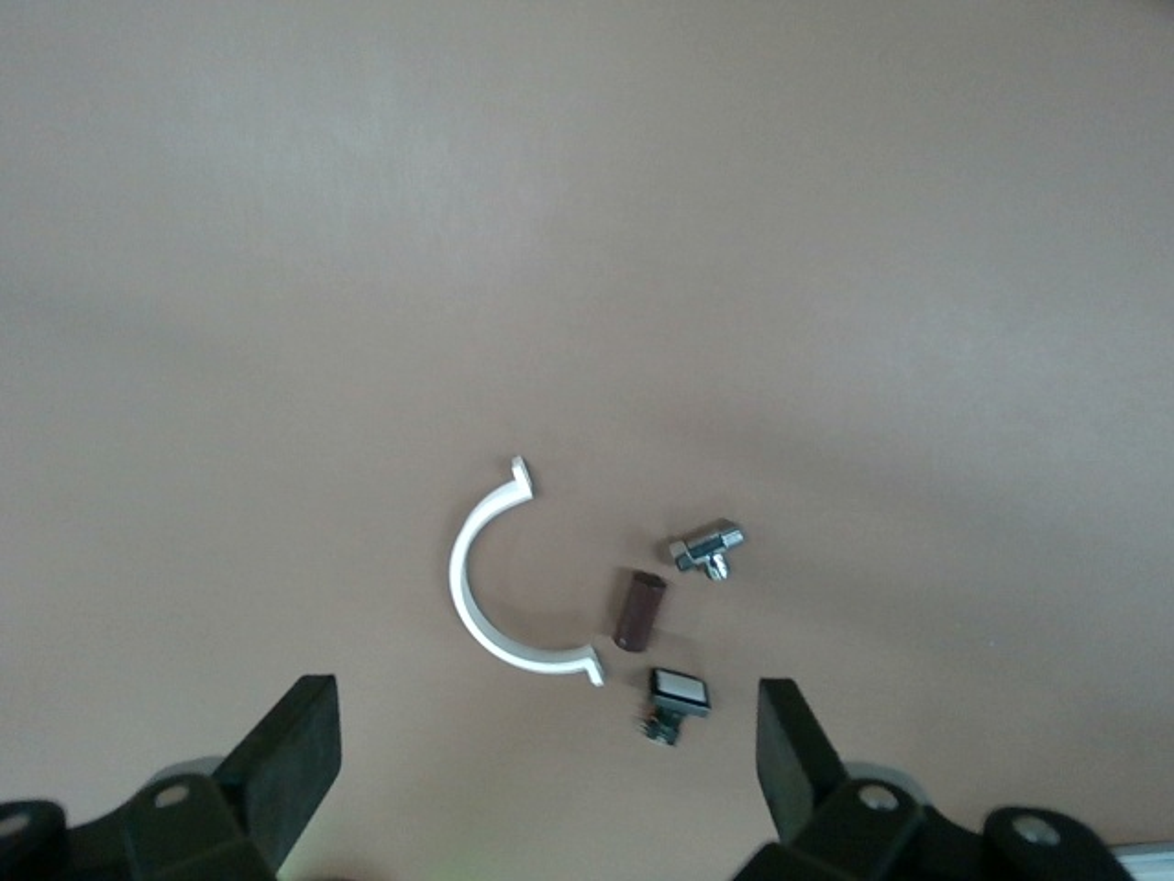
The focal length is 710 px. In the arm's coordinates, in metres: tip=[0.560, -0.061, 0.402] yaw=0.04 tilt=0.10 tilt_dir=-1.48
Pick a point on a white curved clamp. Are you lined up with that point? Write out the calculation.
White curved clamp: pixel (507, 496)
Going straight down, the gripper lands at: (577, 429)
Offset right in the image: about -0.056 m
Offset up in the image: about -0.050 m
Image right, in the arm's axes = (cos(yaw), sin(yaw)) = (cos(0.04), sin(0.04)) = (0.999, 0.040)
Image up, in the arm's axes = (-sin(yaw), cos(yaw)) = (-0.040, 0.999)
Move = offset right * image right + offset up * image up = -0.056 * (0.999, 0.040) + (-0.050) * (-0.040, 0.999) = (-0.054, -0.052) m
Target = tip + move = (0.560, -0.061) + (-0.054, -0.052) = (0.506, -0.113) m
Distance to move = sqrt((-0.054)^2 + (-0.052)^2) = 0.075 m
Lined up (within 0.02 m)? 0.075 >= 0.02, so no
